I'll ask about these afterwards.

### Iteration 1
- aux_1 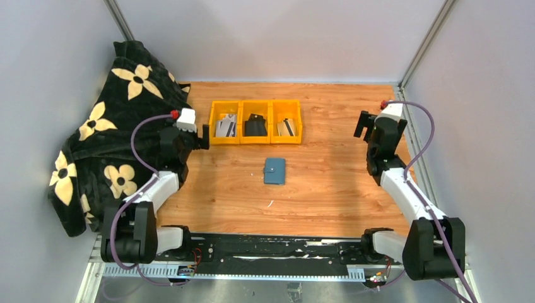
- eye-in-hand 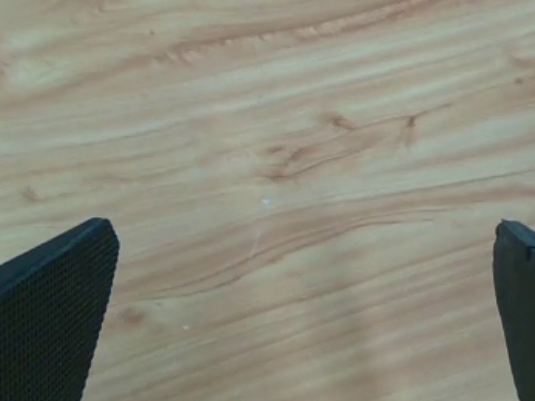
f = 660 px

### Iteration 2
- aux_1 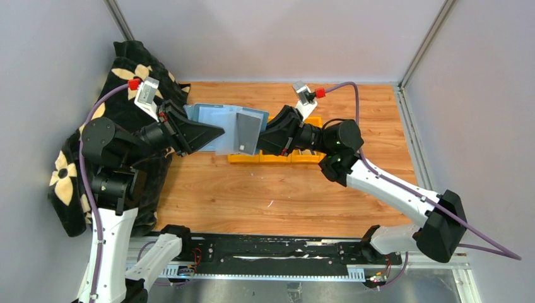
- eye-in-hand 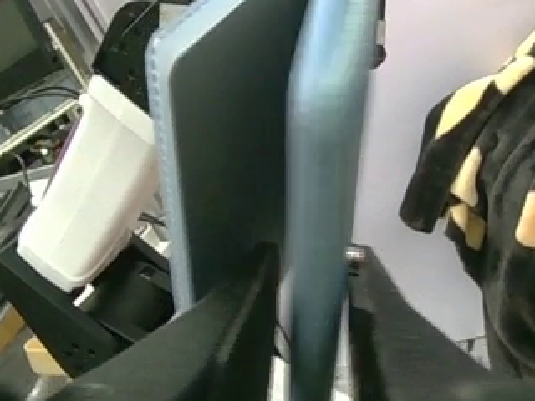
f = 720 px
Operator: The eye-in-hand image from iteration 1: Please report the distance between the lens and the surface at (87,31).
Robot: About 0.377 metres.
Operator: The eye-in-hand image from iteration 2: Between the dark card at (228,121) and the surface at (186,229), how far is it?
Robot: About 0.021 metres.
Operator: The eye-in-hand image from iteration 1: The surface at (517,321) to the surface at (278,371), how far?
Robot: About 0.196 metres.
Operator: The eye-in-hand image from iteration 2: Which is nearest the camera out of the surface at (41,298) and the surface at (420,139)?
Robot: The surface at (41,298).
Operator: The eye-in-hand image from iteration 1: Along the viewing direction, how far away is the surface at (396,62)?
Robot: About 0.361 metres.
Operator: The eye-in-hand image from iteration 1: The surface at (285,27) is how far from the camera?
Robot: About 0.372 metres.
